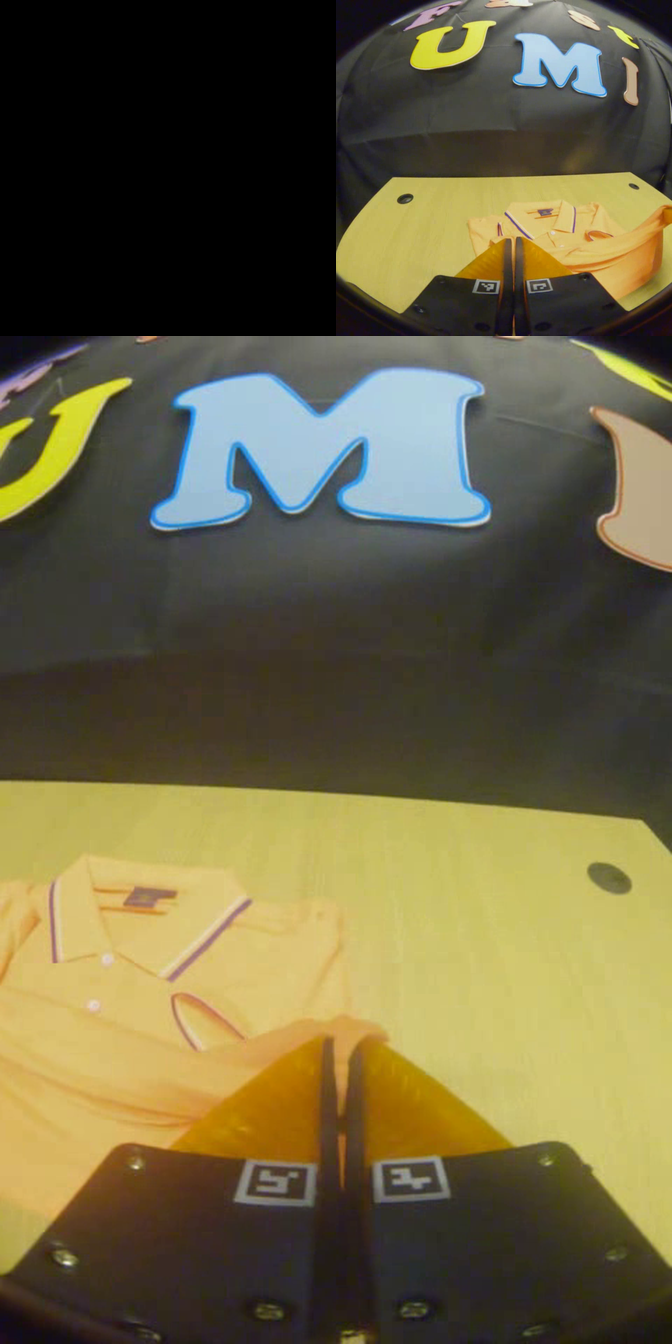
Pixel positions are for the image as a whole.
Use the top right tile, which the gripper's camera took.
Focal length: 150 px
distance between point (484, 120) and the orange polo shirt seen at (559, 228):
40.2 cm
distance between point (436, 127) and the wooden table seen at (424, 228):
35.6 cm
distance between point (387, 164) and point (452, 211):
42.2 cm
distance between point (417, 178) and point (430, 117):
25.9 cm
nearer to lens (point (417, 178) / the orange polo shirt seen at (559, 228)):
the orange polo shirt seen at (559, 228)
